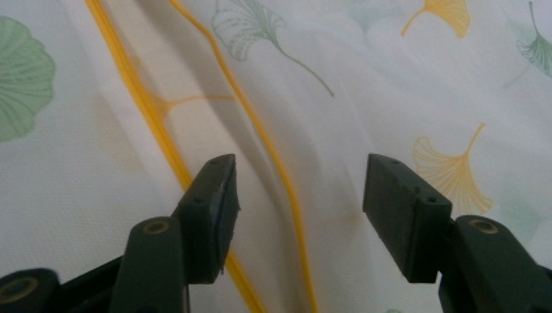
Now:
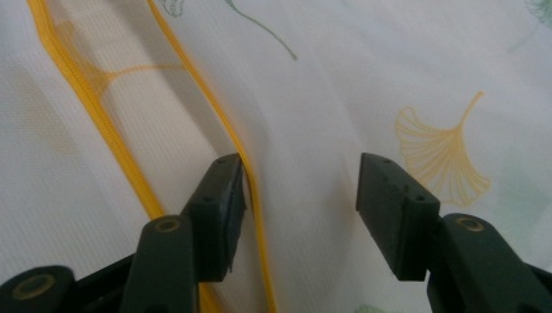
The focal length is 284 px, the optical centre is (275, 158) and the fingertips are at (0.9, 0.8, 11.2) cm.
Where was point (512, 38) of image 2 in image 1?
[507, 76]
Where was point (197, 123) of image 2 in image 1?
[240, 145]
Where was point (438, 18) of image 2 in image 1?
[445, 57]
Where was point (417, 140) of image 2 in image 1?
[431, 165]
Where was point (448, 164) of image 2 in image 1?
[457, 186]
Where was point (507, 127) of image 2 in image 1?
[505, 153]
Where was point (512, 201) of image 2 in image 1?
[511, 219]
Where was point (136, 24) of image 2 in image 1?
[188, 57]
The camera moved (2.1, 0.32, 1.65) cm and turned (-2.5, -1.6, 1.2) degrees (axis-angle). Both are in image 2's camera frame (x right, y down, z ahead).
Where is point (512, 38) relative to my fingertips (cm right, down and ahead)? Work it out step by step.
Match in image 1: (507, 76)
Lens distortion: small
Corrected for the turn = (507, 76) rotated by (2.5, 1.6, -1.2) degrees = (522, 55)
Disparity in y = 55 − 38 = 17 px
Pixels from centre = 55 − 158 = -103 px
Depth = (focal length × move down − pixels from centre × move ahead) / disparity = (284 × 0.32 − (-103) × 1.65) / 17 = (90.88 − (-169.95)) / 17 = 260.83 / 17 = 15.3 cm
Right of the camera ≈ 12.9 cm
Down from the camera ≈ -6.6 cm
Offset = (right, down, depth) − fingertips = (12.9, -6.6, 15.3) − (0.9, 0.8, 11.2) = (12.0, -7.4, 4.1) cm
Is that point where the fingertips would close? no
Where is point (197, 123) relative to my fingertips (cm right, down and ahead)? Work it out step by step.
Match in image 1: (240, 145)
Lens distortion: small
Corrected for the turn = (240, 145) rotated by (2.5, 1.6, -1.2) degrees = (248, 133)
Disparity in x = 248 − 197 = 51 px
Pixels from centre = 248 − 275 = -27 px
Depth = (focal length × move right − pixels from centre × move ahead) / disparity = (284 × 2.1 − (-27) × 1.65) / 51 = (596.4 − (-44.55)) / 51 = 640.95 / 51 = 12.6 cm
Right of the camera = (x − centre x) × depth / focal length = (197 − 275) × 12.6 / 284 = -3.5 cm
Down from the camera = (y − centre y) × depth / focal length = (123 − 158) × 12.6 / 284 = -1.6 cm
Offset = (right, down, depth) − fingertips = (-3.5, -1.6, 12.6) − (0.9, 0.8, 11.2) = (-4.4, -2.4, 1.4) cm
Is that point where the fingertips would close? no
